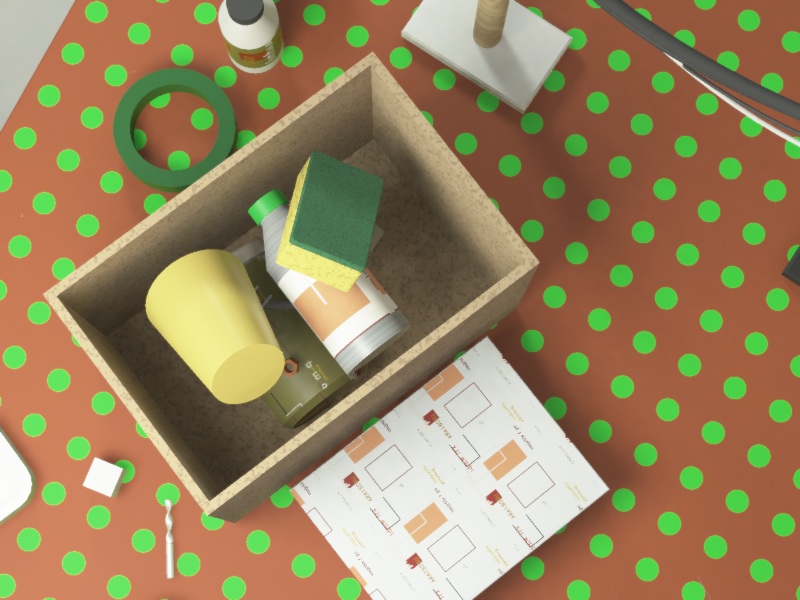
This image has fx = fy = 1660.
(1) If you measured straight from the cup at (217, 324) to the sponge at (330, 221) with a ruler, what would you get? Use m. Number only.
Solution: 0.1
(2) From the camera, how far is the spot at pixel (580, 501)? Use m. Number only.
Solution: 1.3
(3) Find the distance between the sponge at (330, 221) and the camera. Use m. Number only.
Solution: 1.2
